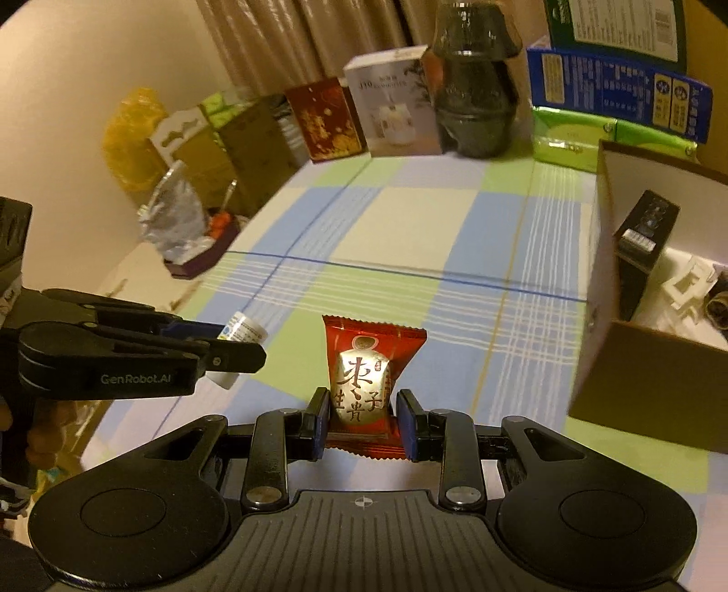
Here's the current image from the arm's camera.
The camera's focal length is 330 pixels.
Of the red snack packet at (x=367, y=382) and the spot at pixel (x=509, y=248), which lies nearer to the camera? the red snack packet at (x=367, y=382)
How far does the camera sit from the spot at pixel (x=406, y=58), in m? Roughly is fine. 0.39 m
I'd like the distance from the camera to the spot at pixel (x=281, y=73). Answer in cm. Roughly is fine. 137 cm
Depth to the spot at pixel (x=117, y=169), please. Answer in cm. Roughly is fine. 110 cm
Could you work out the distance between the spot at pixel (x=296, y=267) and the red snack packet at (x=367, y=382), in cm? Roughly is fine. 31 cm
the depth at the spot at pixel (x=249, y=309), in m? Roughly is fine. 0.40 m
